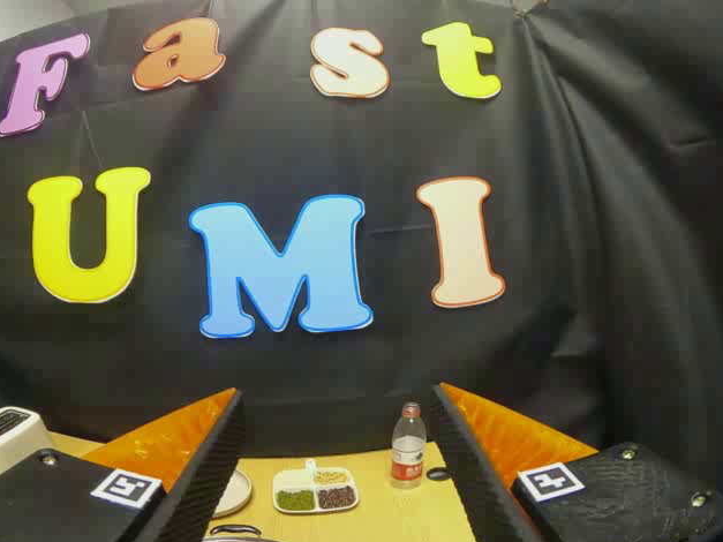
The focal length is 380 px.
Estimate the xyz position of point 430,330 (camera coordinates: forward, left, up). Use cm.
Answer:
(73.3, -14.1, -13.8)

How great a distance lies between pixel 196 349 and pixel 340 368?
0.291 m

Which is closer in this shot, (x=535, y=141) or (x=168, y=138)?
(x=168, y=138)

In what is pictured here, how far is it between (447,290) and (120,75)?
87.0 cm

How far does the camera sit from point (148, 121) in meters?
0.590

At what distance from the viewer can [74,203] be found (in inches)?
22.92

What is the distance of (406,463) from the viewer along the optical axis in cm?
59.5

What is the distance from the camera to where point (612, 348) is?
650 millimetres

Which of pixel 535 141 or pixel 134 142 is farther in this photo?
pixel 535 141

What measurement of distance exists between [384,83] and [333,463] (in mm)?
909

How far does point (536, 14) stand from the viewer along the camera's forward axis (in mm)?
664

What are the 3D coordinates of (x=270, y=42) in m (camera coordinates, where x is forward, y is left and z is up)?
(0.607, 0.179, 0.531)

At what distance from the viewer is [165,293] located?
2.122 ft

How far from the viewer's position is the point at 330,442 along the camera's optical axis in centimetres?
73.4

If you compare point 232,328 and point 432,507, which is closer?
point 432,507

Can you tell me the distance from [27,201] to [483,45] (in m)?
1.128

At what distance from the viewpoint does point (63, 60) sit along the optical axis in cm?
51.2

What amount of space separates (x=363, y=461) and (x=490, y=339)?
40.6 cm

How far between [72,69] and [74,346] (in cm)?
72.3

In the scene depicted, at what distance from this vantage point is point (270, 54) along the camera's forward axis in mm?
611

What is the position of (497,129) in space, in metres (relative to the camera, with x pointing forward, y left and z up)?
(0.708, -0.302, 0.337)
